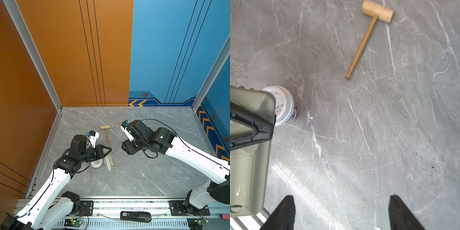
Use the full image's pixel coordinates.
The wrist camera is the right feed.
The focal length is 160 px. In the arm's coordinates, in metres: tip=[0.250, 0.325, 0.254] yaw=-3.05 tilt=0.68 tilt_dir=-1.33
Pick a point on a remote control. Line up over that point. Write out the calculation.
Remote control: pixel (247, 104)
Spot straight below the gripper: (356, 163)
Offset right in the picture: about -0.084 m
Offset up in the picture: about 0.065 m
Picture right, in the arm's axes = (cos(yaw), sin(yaw)) = (cos(-3.05), sin(-3.05)) = (-0.996, -0.091)
Picture up, in the arm's axes = (-sin(yaw), cos(yaw)) = (0.091, -0.996)
Move = offset right * picture right + offset up * picture up = -0.084 * (-0.996, -0.091) + 0.065 * (0.091, -0.996) = (0.090, -0.057) m
Target = tip + move = (0.250, 0.325) + (0.090, -0.057) = (0.340, 0.268) m
Length of the move = sqrt(0.090^2 + (-0.057)^2) = 0.107 m
Lined up already (within 0.02 m)? 0.107 >= 0.02, so no
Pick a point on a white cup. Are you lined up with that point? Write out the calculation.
White cup: pixel (284, 104)
Spot straight below the gripper: (356, 163)
Offset right in the picture: about -0.123 m
Offset up in the picture: about 0.103 m
Picture right, in the arm's axes = (cos(yaw), sin(yaw)) = (cos(-3.05), sin(-3.05)) = (-0.996, -0.091)
Picture up, in the arm's axes = (-sin(yaw), cos(yaw)) = (0.091, -0.996)
Move = offset right * picture right + offset up * picture up = -0.123 * (-0.996, -0.091) + 0.103 * (0.091, -0.996) = (0.132, -0.091) m
Target = tip + move = (0.250, 0.325) + (0.132, -0.091) = (0.382, 0.234) m
Length of the move = sqrt(0.132^2 + (-0.091)^2) = 0.160 m
Lined up (within 0.02 m)? 0.160 >= 0.02, so no
